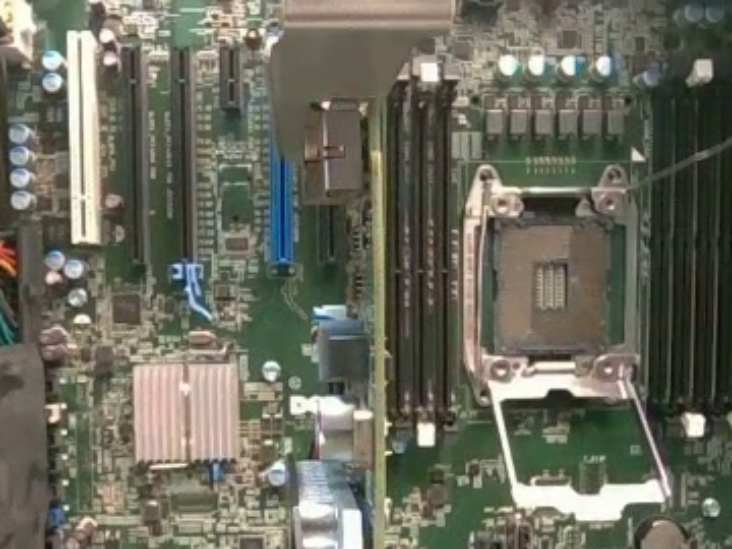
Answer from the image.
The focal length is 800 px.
What's the distance to the spot at (509,505) from the camera position? Report lengths in centimetres.
Answer:
About 35.3 cm
Find the depth of the spot at (407,271). Report lengths in centimetres.
Answer:
About 34.7 cm
In three-dimensional space, how far apart are the spot at (547,110) and the spot at (582,112)? Report lengths in centimetres.
Answer:
About 1.5 cm
Measure the spot at (600,369) to the spot at (550,94), straight line. Report lengths in centimetres.
Answer:
About 12.0 cm
Tell me the distance between the spot at (192,279) and the spot at (509,505). Report lengths in centimetres.
Answer:
About 17.0 cm
what is distance of the spot at (582,112) to the camera
Report lengths in centimetres.
Answer:
About 35.5 cm
Estimate depth: the spot at (600,369). Report lengths in centimetres.
Answer:
About 35.4 cm
